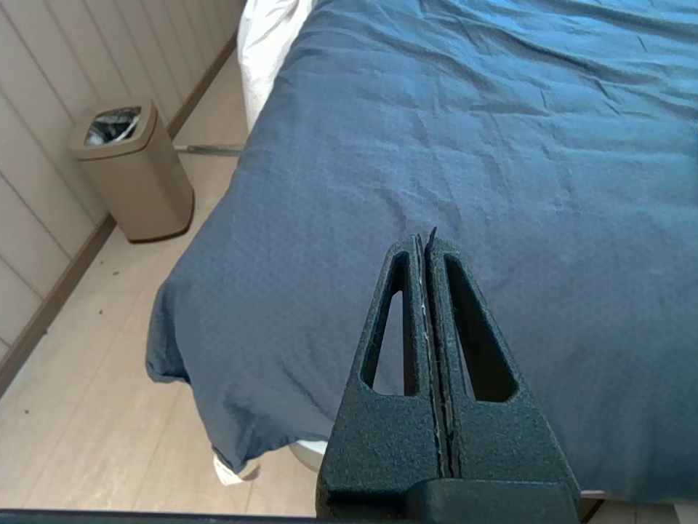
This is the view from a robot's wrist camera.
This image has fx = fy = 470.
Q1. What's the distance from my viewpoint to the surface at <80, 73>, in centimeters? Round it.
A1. Approx. 109 cm

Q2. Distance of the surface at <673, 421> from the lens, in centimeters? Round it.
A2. Approx. 32 cm

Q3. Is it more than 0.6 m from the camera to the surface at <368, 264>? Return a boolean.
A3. False

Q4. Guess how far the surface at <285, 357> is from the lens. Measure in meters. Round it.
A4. Approx. 0.36 m

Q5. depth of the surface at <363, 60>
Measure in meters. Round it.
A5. Approx. 0.53 m

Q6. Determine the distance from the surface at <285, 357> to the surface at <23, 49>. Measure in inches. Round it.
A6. Approx. 38 in

